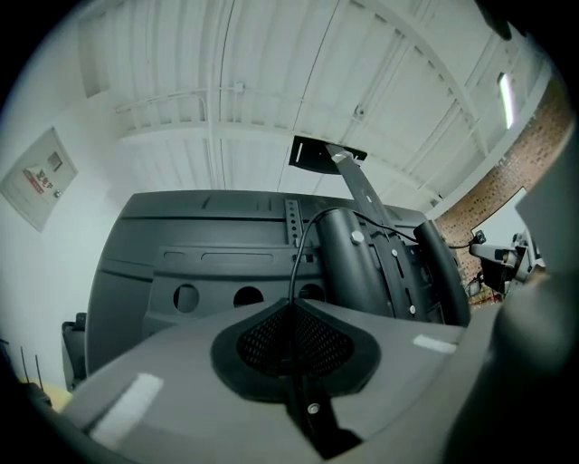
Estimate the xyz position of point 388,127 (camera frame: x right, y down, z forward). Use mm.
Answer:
(1174, -1229, 1145)

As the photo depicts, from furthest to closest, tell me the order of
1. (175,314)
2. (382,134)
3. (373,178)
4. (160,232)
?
(373,178), (382,134), (160,232), (175,314)

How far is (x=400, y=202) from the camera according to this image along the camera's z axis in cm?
230.4

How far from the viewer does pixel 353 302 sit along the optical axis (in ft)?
0.34

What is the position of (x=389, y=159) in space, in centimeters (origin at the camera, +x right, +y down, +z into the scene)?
(143.0, -103.6, 153.2)

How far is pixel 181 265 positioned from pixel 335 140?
1.75 m

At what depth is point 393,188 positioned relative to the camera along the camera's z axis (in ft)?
6.52

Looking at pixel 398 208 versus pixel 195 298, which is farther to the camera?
pixel 398 208

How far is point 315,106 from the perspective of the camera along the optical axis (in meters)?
1.02

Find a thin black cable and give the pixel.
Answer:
[293, 273]

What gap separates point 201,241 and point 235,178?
1689 mm

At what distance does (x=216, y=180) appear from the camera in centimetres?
161.1

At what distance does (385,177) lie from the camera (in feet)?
5.75

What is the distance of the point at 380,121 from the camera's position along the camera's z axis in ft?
3.62

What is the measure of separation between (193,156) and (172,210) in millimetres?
1562

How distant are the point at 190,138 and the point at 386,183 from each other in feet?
8.88

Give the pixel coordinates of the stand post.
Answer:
(353, 263)

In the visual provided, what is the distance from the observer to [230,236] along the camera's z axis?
250mm

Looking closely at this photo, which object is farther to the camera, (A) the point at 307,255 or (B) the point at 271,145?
(B) the point at 271,145
